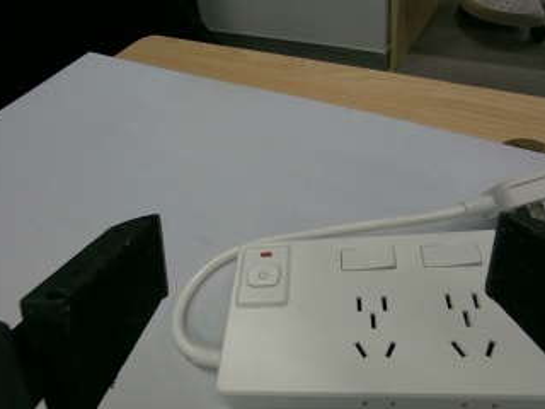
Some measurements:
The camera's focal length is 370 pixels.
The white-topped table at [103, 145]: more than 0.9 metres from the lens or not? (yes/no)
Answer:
no
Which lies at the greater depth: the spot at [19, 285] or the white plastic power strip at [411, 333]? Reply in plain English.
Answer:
Seen from the camera, of the spot at [19, 285] and the white plastic power strip at [411, 333] the further one is the spot at [19, 285].
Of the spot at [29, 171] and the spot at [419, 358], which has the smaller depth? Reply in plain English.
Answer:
Of the spot at [29, 171] and the spot at [419, 358], the camera is closer to the spot at [419, 358].
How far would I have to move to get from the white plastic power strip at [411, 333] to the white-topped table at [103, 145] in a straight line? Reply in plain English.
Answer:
The Euclidean distance from the white plastic power strip at [411, 333] to the white-topped table at [103, 145] measures 0.33 metres.
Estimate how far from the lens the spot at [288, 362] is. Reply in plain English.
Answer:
The spot at [288, 362] appears at a camera distance of 0.18 metres.
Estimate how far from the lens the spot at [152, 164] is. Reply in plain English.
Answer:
Seen from the camera, the spot at [152, 164] lies at a depth of 0.33 metres.
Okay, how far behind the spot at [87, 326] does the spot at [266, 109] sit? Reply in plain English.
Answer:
Along the viewing axis, the spot at [266, 109] lies beyond the spot at [87, 326] by 0.29 metres.
